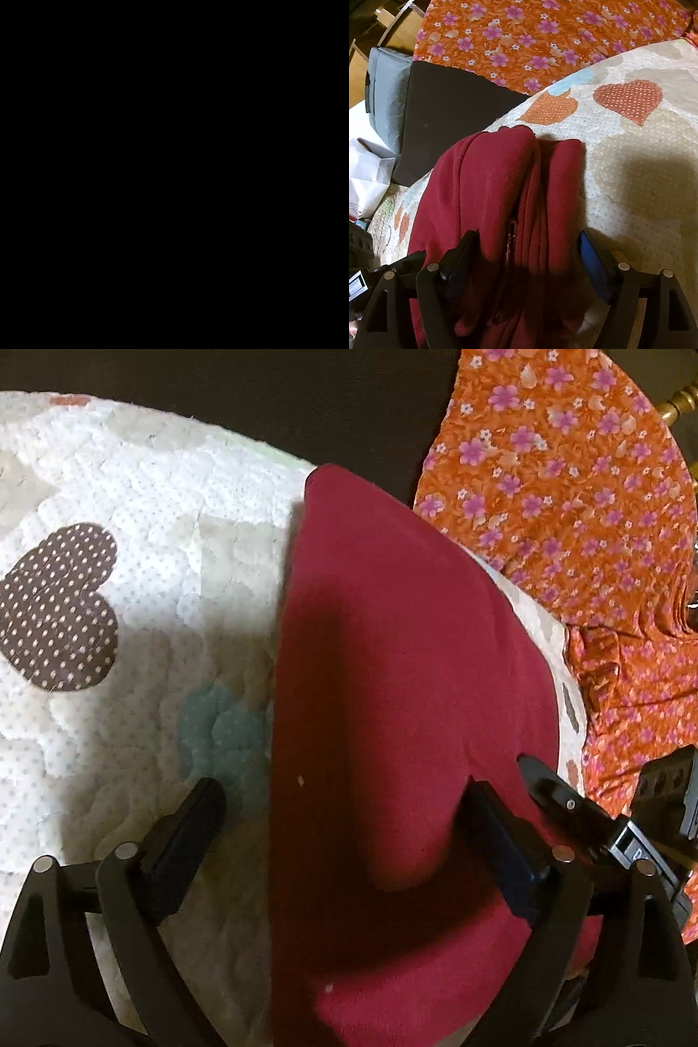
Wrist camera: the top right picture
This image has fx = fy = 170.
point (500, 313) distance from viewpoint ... 8.1cm
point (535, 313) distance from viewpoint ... 7.9cm
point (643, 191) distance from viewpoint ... 9.9cm
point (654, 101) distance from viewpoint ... 12.0cm
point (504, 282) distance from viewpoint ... 9.0cm
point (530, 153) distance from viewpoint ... 12.9cm
